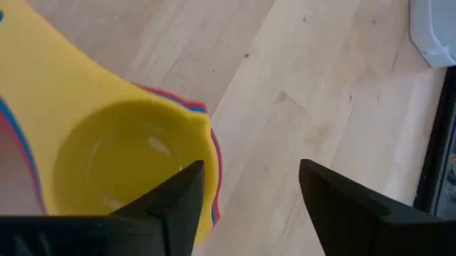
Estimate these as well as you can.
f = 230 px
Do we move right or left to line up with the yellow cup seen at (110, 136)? Left.
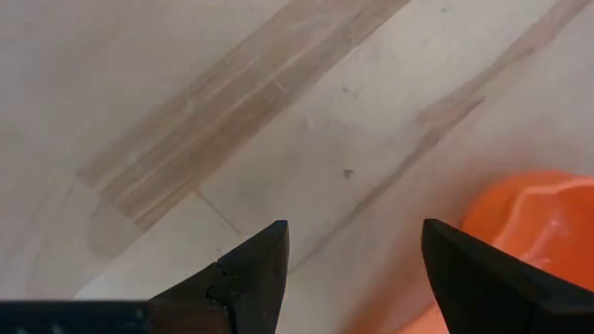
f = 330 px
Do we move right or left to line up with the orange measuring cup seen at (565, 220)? Right.
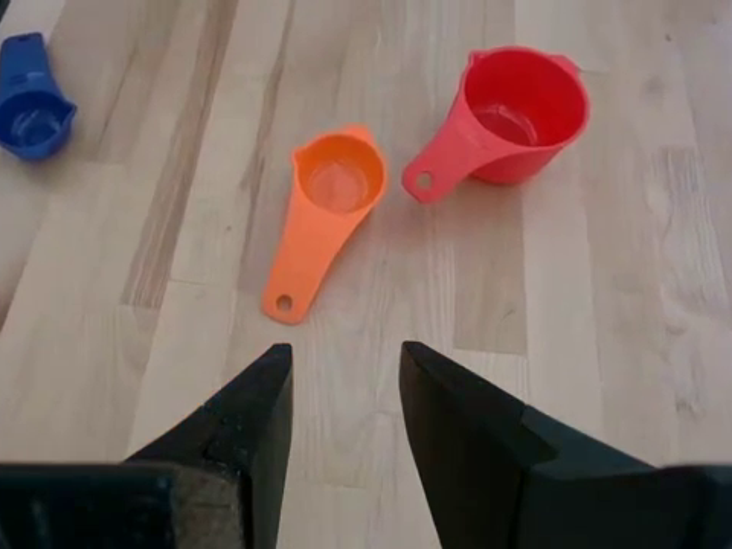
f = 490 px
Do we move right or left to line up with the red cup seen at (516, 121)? Right.
